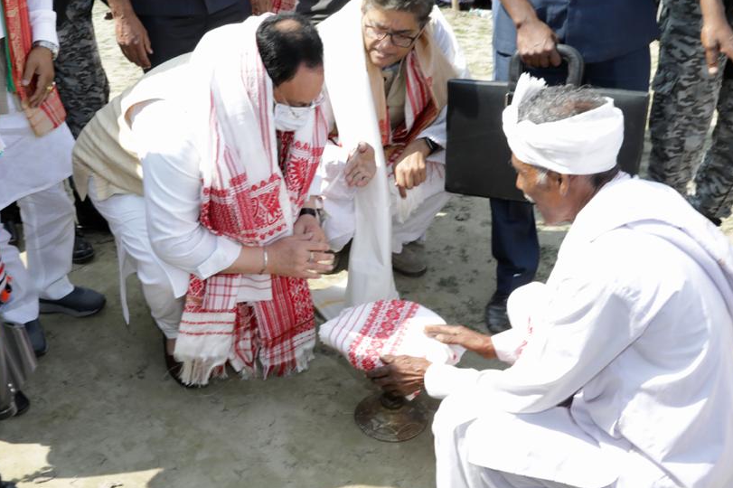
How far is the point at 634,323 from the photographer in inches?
70.3

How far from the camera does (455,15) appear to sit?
770 centimetres

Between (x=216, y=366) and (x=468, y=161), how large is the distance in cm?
118

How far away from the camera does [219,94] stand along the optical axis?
2560 millimetres

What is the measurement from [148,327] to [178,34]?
1.30 m

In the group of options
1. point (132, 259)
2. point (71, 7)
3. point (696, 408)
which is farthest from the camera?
point (71, 7)

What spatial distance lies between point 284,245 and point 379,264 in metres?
0.50

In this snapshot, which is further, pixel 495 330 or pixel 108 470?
pixel 495 330

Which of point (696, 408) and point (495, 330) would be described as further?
point (495, 330)

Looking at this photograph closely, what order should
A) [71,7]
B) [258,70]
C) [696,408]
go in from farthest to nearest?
[71,7]
[258,70]
[696,408]

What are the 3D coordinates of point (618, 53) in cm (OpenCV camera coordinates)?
(89, -67, 299)

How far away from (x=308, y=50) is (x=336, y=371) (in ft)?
4.03

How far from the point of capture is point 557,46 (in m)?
2.88

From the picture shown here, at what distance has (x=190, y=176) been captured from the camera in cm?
266

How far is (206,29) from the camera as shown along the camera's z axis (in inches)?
148

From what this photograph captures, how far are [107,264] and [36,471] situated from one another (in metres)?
1.29

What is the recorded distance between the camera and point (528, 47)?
2.91 m

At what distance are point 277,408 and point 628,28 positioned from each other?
1.81m

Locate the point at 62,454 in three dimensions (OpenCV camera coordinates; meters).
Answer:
(-0.99, 0.69, 2.76)

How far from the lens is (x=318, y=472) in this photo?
8.81 feet

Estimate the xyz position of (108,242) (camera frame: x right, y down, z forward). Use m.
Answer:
(-1.23, -0.01, 3.99)

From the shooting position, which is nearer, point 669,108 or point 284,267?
point 284,267

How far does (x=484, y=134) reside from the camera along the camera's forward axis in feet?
10.0
